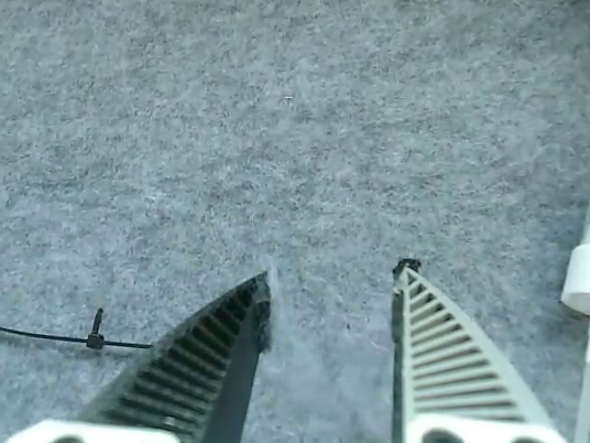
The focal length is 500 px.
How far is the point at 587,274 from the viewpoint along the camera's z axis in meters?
0.148

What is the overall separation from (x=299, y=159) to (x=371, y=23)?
0.226ft

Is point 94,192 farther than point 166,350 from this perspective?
Yes

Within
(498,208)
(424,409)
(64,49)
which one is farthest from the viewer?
(64,49)

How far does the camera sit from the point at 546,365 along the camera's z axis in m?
0.157

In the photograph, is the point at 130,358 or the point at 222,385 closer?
the point at 222,385

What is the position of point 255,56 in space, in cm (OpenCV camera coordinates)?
(-1.7, -7.0, 21.1)

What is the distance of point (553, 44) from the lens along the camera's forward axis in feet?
0.640

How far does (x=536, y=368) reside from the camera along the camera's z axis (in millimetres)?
157

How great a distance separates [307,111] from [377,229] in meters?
0.056

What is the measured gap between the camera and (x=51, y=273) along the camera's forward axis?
0.189 metres

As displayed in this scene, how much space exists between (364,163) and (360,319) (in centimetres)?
5.8

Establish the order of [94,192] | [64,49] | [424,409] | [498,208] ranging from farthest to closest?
[64,49] → [94,192] → [498,208] → [424,409]

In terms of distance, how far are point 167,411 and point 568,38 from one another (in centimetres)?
19.8

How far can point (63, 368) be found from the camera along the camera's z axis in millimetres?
177

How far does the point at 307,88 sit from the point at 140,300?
10.5 centimetres

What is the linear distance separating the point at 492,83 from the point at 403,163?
0.157 feet

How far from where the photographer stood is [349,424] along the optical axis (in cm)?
15.8

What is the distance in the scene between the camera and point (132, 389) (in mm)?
88

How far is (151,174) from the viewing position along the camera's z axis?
19.8 cm

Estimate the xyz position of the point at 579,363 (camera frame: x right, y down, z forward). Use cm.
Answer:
(8.7, 4.3, 15.6)

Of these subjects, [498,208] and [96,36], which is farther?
[96,36]

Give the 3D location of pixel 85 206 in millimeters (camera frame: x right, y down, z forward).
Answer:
(-84, -6, 197)
